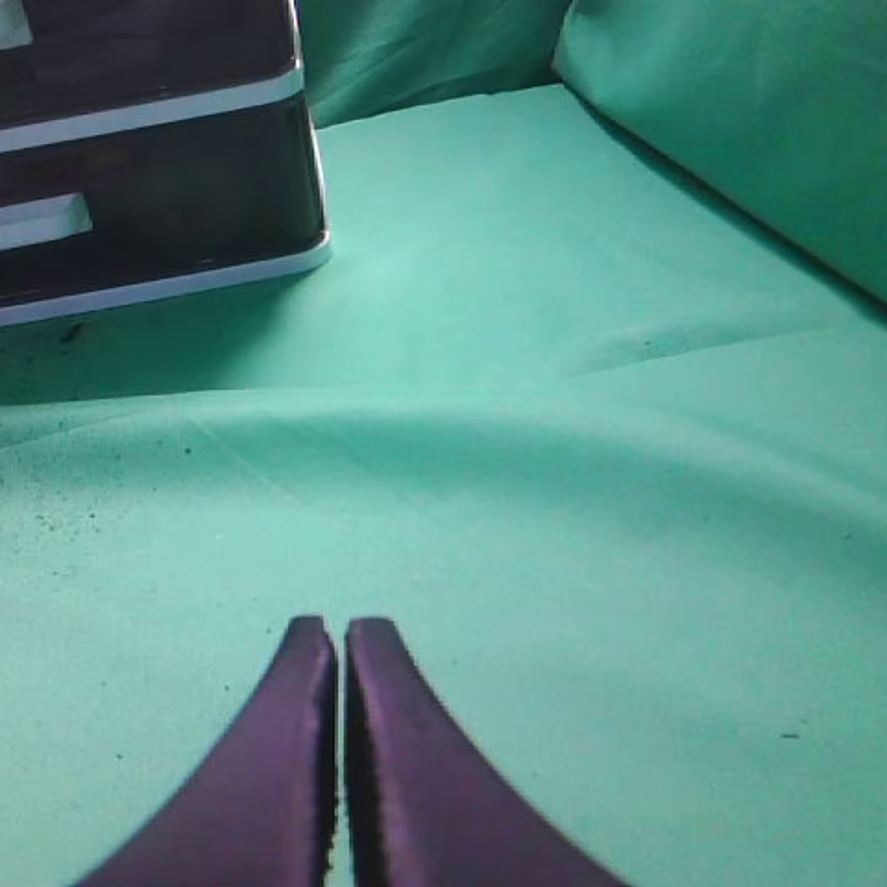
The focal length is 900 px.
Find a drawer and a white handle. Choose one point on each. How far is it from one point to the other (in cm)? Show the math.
Drawer: pixel (209, 202), depth ~ 47.7 cm
White handle: pixel (48, 220), depth ~ 45.7 cm
Difference in the image plane ~ 7.9 cm
Depth difference = 47.7 - 45.7 = 2.0 cm
Straight-line distance = sqrt(difference in the image plane**2 + depth difference**2) = sqrt(7.9**2 + 2.0**2) = 8.1 cm
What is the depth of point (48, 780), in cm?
27.9
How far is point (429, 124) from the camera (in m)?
0.63
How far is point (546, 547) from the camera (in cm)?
31.8
